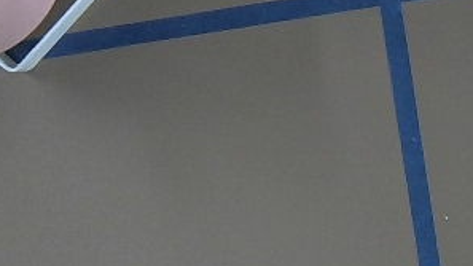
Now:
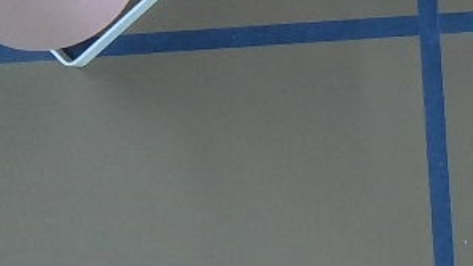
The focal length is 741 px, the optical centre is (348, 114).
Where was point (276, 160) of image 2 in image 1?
[240, 150]
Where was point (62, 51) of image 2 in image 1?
[5, 55]
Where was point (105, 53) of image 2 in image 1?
[52, 54]
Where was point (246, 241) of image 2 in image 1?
[217, 237]
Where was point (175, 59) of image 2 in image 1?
[125, 54]
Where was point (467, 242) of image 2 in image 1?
[448, 219]
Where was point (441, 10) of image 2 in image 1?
out of view
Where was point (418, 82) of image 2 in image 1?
[382, 55]
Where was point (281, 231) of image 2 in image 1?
[253, 224]
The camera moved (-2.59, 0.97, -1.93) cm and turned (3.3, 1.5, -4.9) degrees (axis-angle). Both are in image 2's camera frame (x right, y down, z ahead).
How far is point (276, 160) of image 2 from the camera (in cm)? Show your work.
In image 1: (240, 150)
Lens distortion: small
Without the rotation = (240, 150) rotated by (-3.3, -1.5, 4.9) degrees = (215, 183)
Shift in x = 215 - 276 = -61 px
Pixels from centre = 215 - 348 = -133 px
Depth = (focal length · move right - pixels from centre · move ahead) / shift = (741 · (-2.59) - (-133) · (-1.93)) / (-61) = (-1919.19 - 256.69) / (-61) = -2175.88 / (-61) = 35.7 cm
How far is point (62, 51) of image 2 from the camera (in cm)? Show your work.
In image 1: (5, 55)
Lens distortion: small
Without the rotation = (5, 55) rotated by (-3.3, -1.5, 4.9) degrees = (-13, 67)
Shift in x = -13 - 62 = -75 px
Pixels from centre = -13 - 348 = -361 px
Depth = (focal length · move right - pixels from centre · move ahead) / shift = (741 · (-2.59) - (-361) · (-1.93)) / (-75) = (-1919.19 - 696.73) / (-75) = -2615.92 / (-75) = 34.9 cm
